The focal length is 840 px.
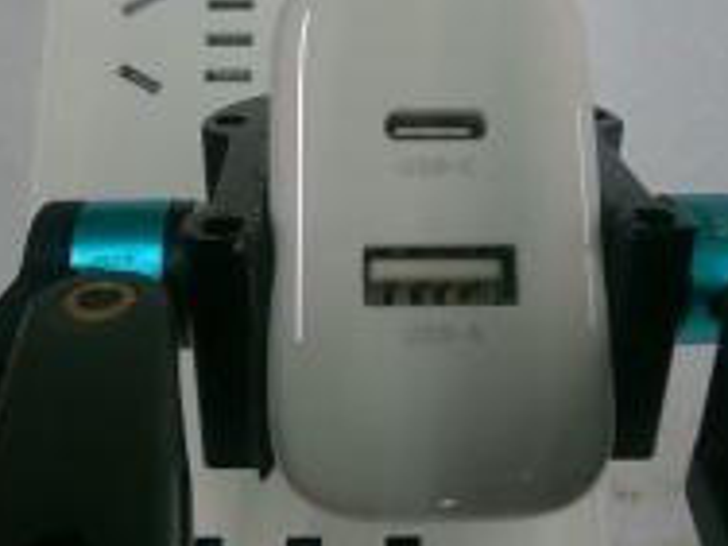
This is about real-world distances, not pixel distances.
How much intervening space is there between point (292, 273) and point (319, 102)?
0.062ft

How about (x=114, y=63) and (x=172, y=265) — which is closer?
(x=172, y=265)

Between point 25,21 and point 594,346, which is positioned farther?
point 25,21

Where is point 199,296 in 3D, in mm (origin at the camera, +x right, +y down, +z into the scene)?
(-16, 2, 84)

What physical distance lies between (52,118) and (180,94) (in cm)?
2.1

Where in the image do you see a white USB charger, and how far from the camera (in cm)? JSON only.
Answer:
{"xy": [439, 230], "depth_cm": 8.8}

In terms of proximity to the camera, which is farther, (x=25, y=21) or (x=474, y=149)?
(x=25, y=21)

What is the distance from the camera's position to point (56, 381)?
6.6cm

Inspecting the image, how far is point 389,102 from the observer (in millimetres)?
90

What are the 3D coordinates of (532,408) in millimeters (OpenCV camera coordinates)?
(17, 13, 85)

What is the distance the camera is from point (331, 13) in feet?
0.305

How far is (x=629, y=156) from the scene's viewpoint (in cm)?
16.5

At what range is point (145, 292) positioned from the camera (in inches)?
3.03

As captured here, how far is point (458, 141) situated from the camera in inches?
3.51

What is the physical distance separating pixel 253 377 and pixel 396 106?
0.033 meters

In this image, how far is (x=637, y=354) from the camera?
0.294 ft

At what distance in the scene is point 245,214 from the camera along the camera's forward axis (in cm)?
8.5

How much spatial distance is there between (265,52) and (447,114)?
55 millimetres
